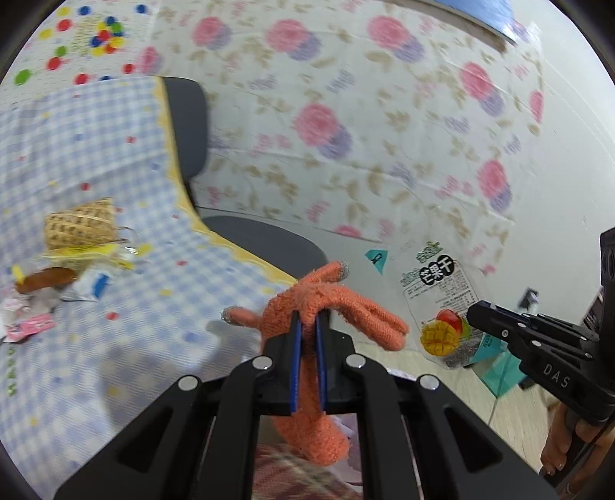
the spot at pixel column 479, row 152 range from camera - 45.5cm.
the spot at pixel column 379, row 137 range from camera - 50.4cm.
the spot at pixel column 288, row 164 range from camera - 57.9cm.
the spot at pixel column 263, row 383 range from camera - 6.9cm.
